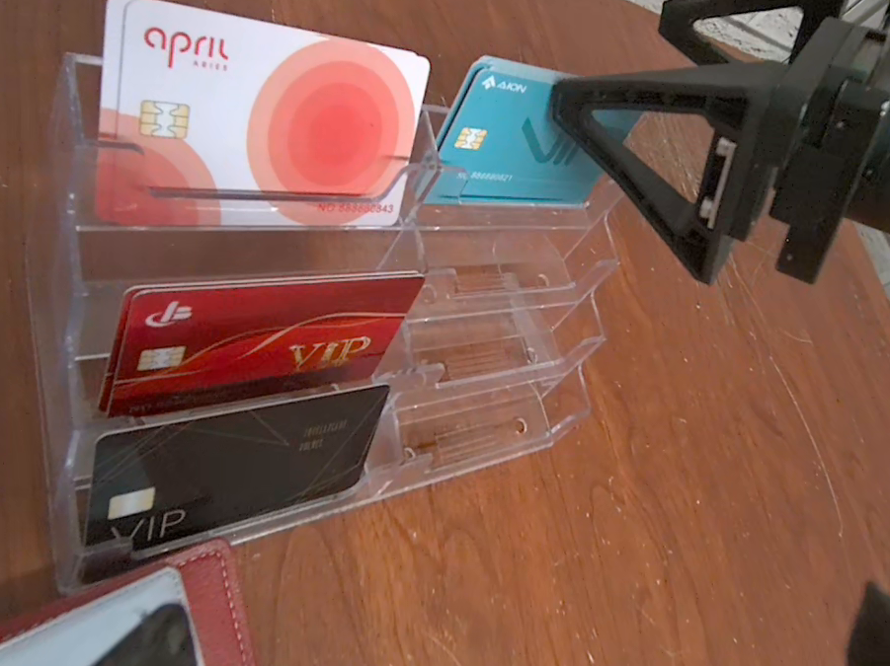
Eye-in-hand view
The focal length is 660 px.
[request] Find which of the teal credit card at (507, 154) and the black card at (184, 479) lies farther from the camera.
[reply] teal credit card
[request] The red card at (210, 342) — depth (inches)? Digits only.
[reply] 7.3
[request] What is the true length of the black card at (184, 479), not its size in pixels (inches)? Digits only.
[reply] 3.2
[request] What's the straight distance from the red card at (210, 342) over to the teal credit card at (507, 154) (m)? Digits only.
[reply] 0.111
